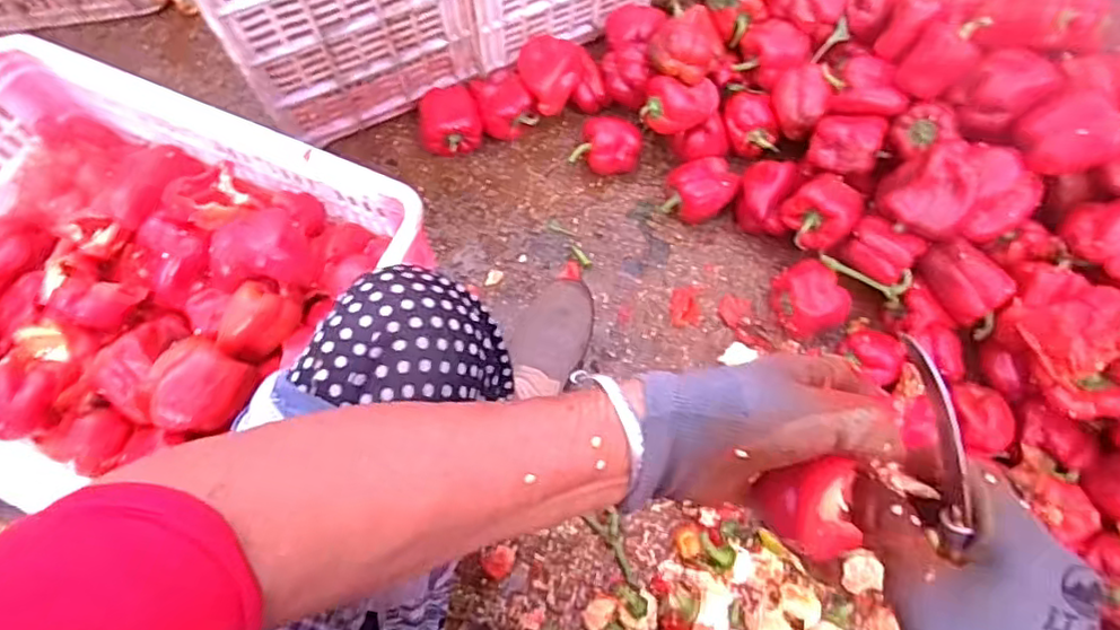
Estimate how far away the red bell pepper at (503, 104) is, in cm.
98.4
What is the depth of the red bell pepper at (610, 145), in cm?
95.2
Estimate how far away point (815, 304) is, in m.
0.801
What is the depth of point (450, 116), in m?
0.919
